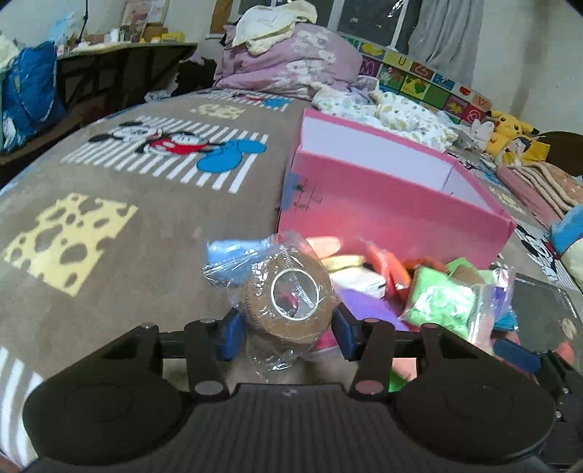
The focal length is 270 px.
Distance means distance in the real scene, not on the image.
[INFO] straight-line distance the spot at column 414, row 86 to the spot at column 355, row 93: 0.725 m.
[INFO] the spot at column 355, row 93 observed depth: 1.078 m.
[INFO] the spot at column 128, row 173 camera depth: 0.338 m.
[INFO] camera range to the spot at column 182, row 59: 1.441 m.
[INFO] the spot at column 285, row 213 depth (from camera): 0.267 m.
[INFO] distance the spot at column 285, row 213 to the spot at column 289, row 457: 0.238 m.
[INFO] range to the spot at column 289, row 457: 0.039 m.
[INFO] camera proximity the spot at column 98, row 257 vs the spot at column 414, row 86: The spot at column 98, row 257.
